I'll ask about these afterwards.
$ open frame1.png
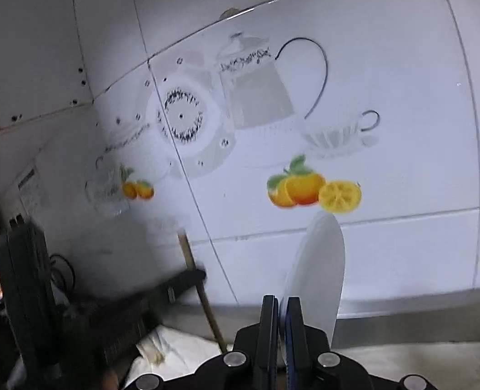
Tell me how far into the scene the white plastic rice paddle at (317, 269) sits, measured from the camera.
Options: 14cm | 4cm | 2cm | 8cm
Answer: 14cm
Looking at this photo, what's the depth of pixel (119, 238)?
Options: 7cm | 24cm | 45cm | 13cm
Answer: 45cm
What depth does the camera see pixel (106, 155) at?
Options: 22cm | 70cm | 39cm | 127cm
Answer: 39cm
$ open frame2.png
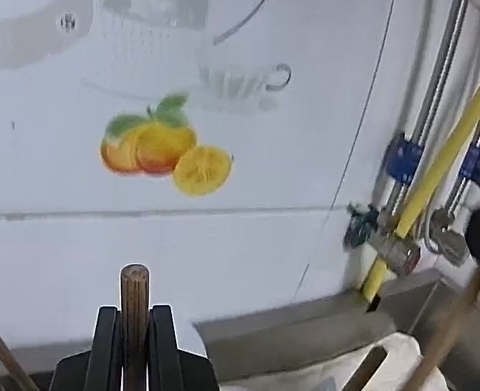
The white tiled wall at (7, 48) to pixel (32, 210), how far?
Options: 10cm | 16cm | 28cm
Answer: 10cm
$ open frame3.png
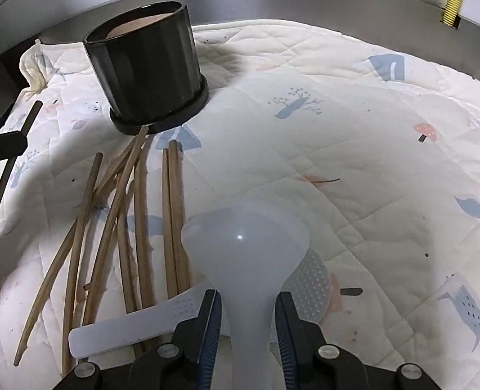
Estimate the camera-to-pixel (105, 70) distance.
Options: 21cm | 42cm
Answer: 21cm
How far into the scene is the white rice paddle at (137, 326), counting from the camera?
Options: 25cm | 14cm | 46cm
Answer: 14cm
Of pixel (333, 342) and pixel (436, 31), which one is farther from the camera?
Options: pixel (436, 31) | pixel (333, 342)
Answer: pixel (436, 31)
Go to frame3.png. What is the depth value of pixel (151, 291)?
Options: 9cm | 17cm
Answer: 17cm
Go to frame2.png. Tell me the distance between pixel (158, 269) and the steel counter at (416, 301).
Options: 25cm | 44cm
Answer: 44cm
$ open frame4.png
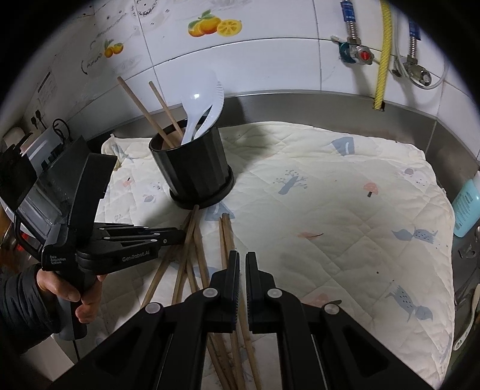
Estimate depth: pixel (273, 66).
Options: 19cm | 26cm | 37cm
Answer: 26cm
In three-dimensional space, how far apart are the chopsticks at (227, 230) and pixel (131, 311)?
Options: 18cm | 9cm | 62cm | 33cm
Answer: 18cm
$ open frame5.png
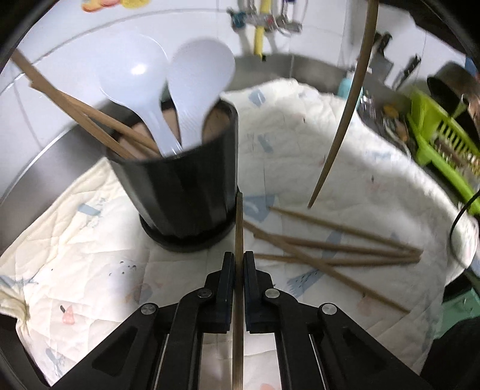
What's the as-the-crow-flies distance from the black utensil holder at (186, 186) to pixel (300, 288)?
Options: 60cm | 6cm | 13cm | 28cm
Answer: 13cm
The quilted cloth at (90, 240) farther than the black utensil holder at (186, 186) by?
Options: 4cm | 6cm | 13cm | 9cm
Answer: 6cm
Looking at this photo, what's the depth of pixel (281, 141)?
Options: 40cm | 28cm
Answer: 28cm
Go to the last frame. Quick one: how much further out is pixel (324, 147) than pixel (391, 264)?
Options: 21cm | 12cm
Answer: 12cm
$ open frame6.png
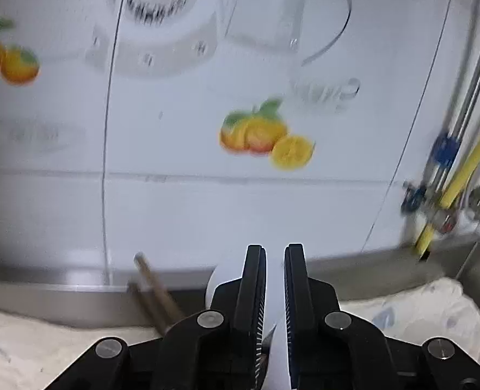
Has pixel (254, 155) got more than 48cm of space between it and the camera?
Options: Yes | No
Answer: No
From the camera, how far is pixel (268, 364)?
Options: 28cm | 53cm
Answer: 28cm
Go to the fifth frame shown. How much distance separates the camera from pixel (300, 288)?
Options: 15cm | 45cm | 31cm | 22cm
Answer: 15cm
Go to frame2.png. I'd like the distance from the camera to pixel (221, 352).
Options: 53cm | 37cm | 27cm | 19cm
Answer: 37cm
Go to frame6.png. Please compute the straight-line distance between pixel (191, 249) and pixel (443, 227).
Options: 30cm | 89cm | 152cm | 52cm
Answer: 30cm
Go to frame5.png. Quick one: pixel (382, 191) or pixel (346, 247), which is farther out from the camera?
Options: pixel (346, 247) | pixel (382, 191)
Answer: pixel (382, 191)
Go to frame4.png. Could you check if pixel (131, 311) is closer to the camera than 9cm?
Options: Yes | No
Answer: No
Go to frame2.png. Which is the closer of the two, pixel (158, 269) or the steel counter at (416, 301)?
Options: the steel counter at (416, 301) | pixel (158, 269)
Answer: pixel (158, 269)
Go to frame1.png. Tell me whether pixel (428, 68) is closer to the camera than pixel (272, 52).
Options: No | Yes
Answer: Yes
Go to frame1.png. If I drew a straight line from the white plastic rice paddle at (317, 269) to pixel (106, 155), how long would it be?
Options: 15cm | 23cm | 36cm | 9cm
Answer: 36cm
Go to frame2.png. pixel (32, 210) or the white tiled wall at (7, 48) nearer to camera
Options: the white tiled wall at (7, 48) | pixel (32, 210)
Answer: the white tiled wall at (7, 48)
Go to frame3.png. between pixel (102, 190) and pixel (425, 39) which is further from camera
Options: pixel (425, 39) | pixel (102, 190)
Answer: pixel (425, 39)
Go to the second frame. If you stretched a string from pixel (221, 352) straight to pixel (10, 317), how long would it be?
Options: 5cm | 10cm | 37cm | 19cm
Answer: 19cm
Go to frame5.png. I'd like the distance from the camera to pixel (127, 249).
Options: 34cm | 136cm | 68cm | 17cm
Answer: 17cm
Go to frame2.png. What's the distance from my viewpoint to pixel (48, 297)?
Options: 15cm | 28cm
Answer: 28cm
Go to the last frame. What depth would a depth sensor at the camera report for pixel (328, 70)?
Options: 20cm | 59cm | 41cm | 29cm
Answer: 29cm
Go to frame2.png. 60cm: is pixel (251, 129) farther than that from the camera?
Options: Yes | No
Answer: No
